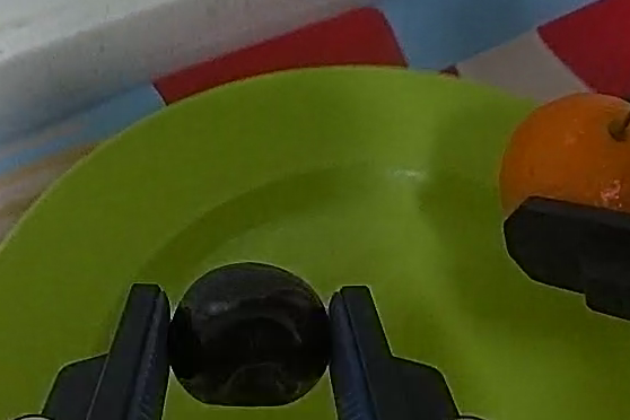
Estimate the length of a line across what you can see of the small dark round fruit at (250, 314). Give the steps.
Physical size: about 2.6 cm
Edge pixels: (250, 262), (250, 408)
Size in pixels = 408 - 262 = 146 px
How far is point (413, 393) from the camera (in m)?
0.087
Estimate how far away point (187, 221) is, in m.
0.186
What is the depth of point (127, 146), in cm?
19.5
